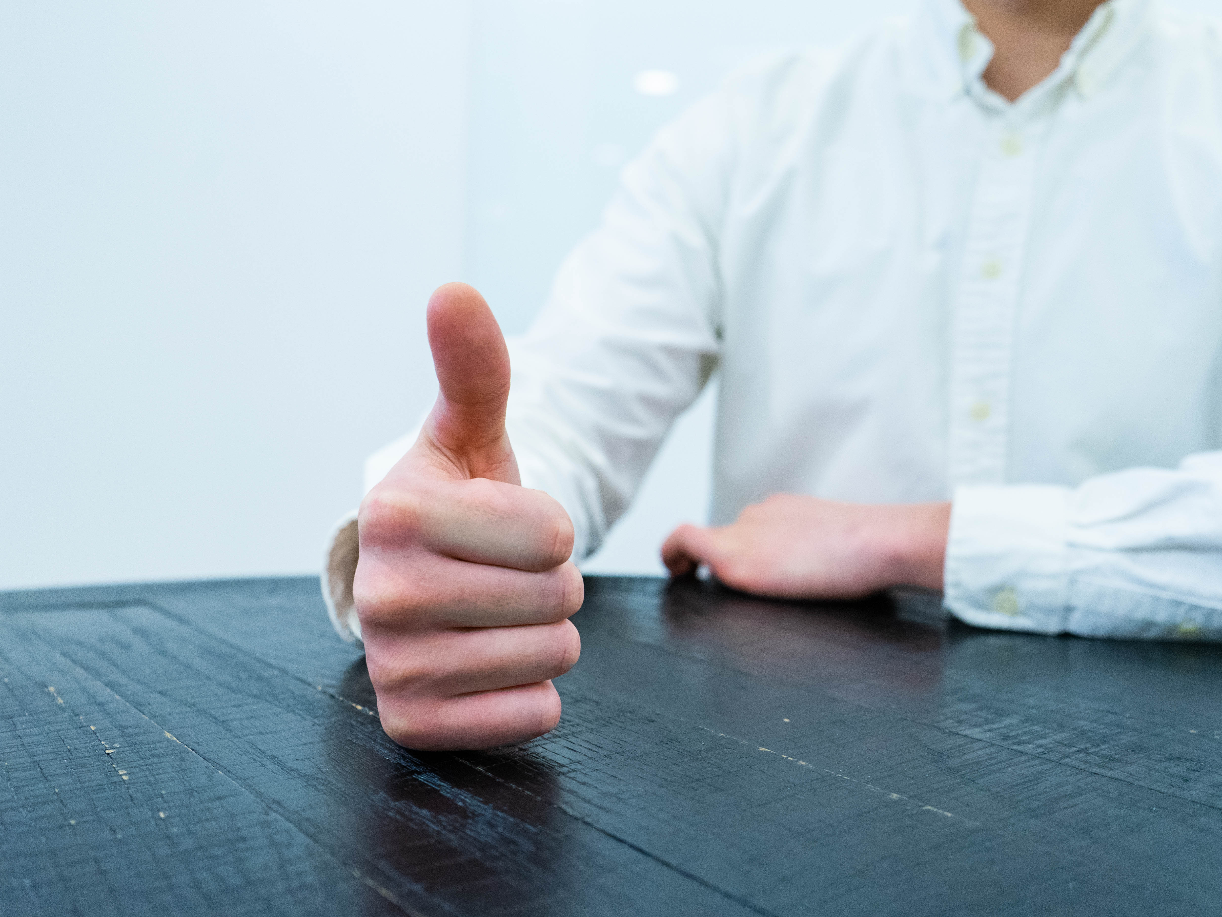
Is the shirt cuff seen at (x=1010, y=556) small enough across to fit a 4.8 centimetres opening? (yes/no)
No

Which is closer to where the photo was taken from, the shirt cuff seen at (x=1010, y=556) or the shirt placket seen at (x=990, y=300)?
The shirt cuff

